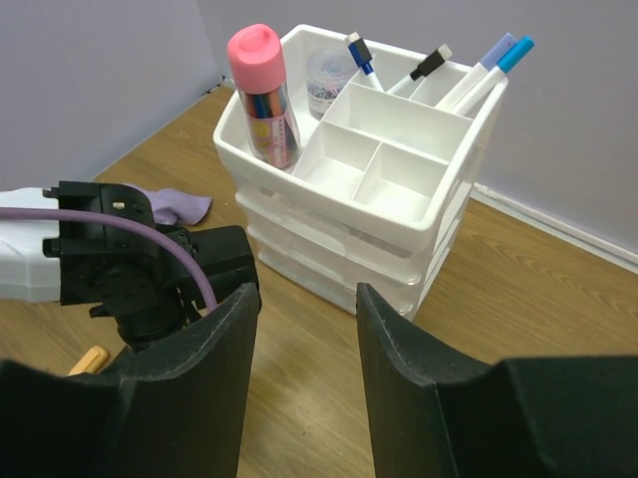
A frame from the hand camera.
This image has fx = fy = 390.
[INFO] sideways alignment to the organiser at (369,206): right by 47mm
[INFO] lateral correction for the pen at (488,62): right
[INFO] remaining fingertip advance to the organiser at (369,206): 152mm
